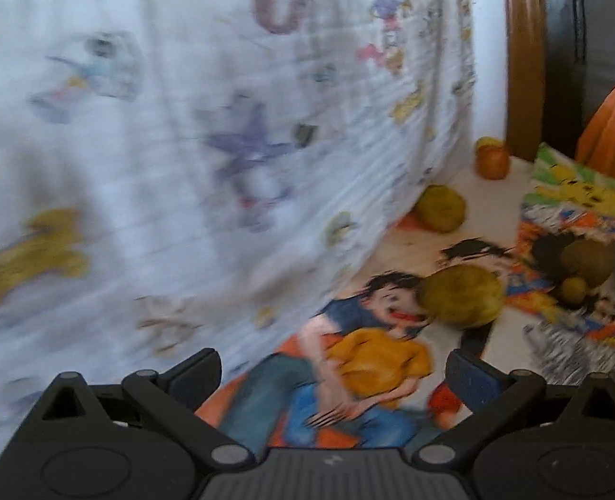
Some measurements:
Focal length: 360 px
1. At what distance from the camera does the brown wooden post at (x=526, y=54) appear?
~0.492 meters
2. I'm trying to tell which is farther from the camera, the orange fruit at (x=492, y=160) or the yellow-green fruit at (x=461, y=298).
the orange fruit
3. quick check: the brown kiwi at (x=588, y=259) or the point at (x=76, y=66) closer to cam?
the point at (x=76, y=66)
